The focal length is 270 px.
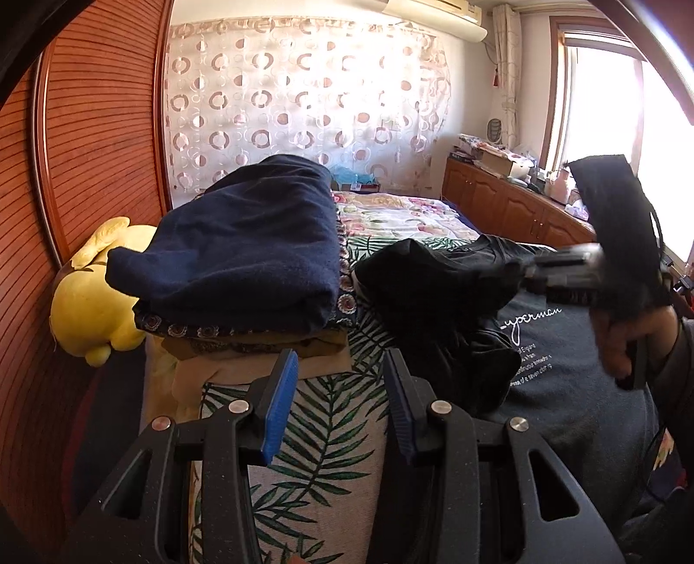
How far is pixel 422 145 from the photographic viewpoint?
186.0 cm

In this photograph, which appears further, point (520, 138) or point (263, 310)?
point (520, 138)

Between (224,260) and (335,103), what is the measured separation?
6.342 ft

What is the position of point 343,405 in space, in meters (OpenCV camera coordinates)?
(0.002, 0.081, 0.180)

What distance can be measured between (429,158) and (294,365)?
2.277 meters

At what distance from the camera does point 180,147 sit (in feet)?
4.881

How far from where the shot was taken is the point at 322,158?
1.824 m

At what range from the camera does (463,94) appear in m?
1.617

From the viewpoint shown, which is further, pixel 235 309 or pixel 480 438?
pixel 235 309

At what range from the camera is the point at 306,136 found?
1692 mm

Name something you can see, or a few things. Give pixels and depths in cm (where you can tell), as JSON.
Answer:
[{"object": "low wooden cabinet", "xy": [498, 200], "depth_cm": 153.2}, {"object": "wooden wardrobe", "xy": [87, 152]}, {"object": "yellow plush toy", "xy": [91, 303]}, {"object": "dark grey T-shirt", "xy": [564, 360], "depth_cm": 21.2}, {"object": "leaf-print bed cover", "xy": [320, 433], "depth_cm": 16.1}]

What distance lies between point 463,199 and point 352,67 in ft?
4.390

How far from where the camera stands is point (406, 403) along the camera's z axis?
83 millimetres

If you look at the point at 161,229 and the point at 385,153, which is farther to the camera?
the point at 385,153

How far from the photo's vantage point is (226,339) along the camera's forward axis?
167 millimetres

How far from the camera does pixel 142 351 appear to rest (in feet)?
1.340

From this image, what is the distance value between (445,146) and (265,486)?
7.877ft

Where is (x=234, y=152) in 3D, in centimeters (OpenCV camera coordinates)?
(-76.7, -100.9, 163.7)
